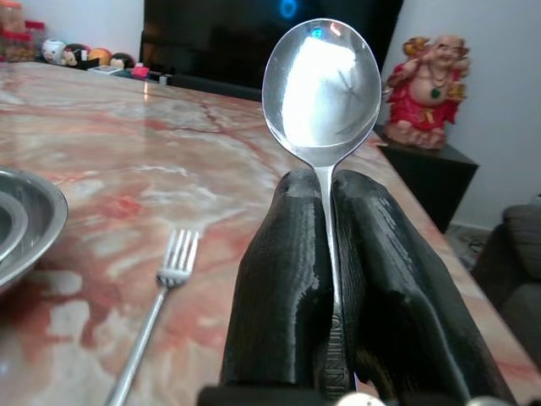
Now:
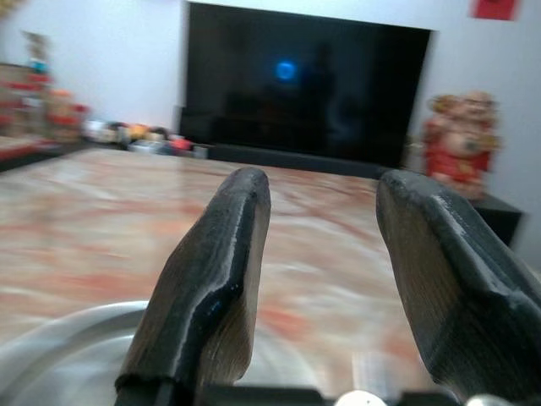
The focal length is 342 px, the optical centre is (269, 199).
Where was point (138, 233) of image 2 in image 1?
[28, 132]
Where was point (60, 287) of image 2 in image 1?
out of view
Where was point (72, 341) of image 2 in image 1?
out of view
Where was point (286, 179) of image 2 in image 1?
[223, 105]
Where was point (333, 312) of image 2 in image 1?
[181, 205]
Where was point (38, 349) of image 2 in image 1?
out of view
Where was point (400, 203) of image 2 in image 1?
on the gripper
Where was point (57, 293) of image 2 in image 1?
out of view
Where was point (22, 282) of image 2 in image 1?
out of view
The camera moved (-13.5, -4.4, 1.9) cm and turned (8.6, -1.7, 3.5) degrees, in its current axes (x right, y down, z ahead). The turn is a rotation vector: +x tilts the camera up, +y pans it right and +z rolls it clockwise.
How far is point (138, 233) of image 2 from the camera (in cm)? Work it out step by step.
In image 1: (28, 132)
Lens distortion: small
With the camera's turn undone = (28, 132) rotated by (-8.6, 1.7, -3.5) degrees = (44, 199)
Shift in x = 44 - 138 = -94 px
Pixels from centre = 44 - 269 = -225 px
Depth = (focal length · move right - pixels from centre · move ahead) / shift = (342 · (-13.5) - (-225) · 1.9) / (-94) = (-4617 - (-427.5)) / (-94) = -4189.5 / (-94) = 44.6 cm
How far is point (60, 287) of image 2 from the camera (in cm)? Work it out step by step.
In image 1: out of view, so can't triangulate
Depth ≈ 31.6 cm
